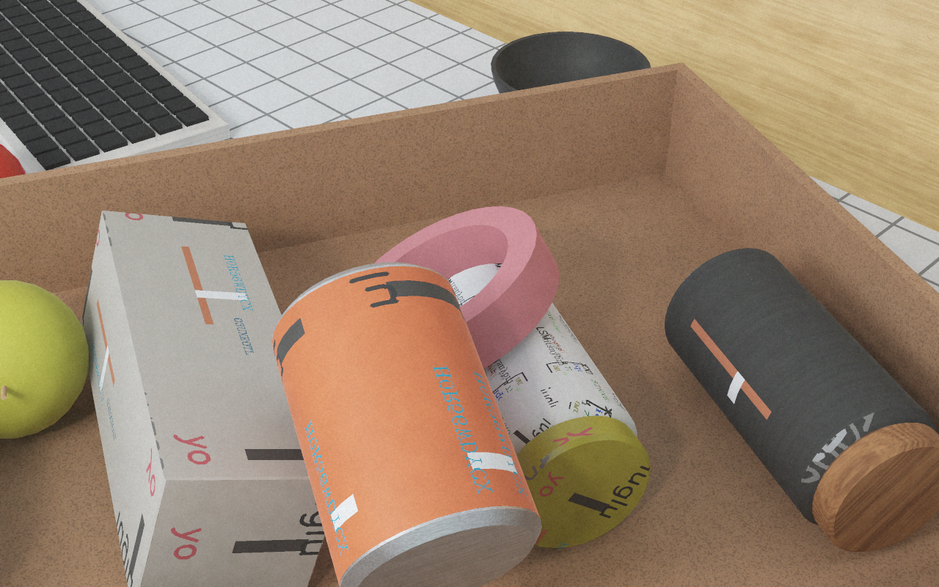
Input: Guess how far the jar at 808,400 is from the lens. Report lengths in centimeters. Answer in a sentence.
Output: Seen from the camera, the jar at 808,400 lies at a depth of 52.5 cm.
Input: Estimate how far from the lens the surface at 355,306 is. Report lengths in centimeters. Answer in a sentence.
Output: Looking through the camera, the surface at 355,306 is about 44.7 cm away.
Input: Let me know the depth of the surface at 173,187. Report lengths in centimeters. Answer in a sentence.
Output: The range from the camera to the surface at 173,187 is 67.4 cm.
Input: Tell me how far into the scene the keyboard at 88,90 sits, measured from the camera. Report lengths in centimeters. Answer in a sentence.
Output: Measured from the camera, the keyboard at 88,90 is 84.6 cm away.
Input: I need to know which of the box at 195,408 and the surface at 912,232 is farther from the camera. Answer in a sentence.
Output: Of the two, the box at 195,408 and the surface at 912,232, the farther is the surface at 912,232.
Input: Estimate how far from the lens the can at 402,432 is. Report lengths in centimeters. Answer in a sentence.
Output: From the lens, the can at 402,432 is about 42.0 cm away.
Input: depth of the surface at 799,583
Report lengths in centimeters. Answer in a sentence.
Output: The surface at 799,583 lies at roughly 52.3 cm from the camera.
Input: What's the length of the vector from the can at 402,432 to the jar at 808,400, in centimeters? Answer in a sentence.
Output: The can at 402,432 and the jar at 808,400 are 19.6 cm apart.
